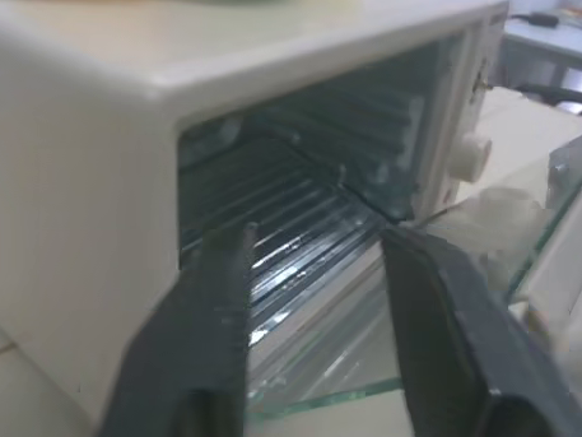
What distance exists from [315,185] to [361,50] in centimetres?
20.3

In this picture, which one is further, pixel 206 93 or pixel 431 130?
pixel 431 130

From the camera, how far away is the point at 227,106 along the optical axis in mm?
142

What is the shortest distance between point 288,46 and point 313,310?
0.499 ft

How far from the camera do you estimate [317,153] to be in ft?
1.305

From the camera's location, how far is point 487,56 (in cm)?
29.9

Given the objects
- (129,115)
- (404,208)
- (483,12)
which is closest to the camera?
(129,115)

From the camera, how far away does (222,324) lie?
0.217 ft

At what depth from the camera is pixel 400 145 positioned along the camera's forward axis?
35.4 centimetres

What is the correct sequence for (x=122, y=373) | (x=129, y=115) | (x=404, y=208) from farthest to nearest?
(x=404, y=208) → (x=129, y=115) → (x=122, y=373)

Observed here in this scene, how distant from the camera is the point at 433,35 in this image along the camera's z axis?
23.1 cm

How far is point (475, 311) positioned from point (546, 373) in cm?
1.1

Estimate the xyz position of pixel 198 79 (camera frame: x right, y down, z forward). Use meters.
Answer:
(-0.024, -0.036, 0.131)

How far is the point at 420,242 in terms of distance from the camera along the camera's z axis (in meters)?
0.081

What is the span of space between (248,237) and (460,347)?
38mm

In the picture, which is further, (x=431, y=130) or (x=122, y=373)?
(x=431, y=130)

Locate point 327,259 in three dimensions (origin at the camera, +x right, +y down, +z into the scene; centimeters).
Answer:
(2.3, 2.5, 31.5)

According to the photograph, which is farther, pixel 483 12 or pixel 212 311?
pixel 483 12

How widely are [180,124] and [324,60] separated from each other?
0.205ft

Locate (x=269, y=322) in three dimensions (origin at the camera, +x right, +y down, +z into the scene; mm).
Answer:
(-11, 53, 257)

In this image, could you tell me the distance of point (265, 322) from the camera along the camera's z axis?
0.258m

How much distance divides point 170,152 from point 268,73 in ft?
0.132

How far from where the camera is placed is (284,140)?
1.335 ft
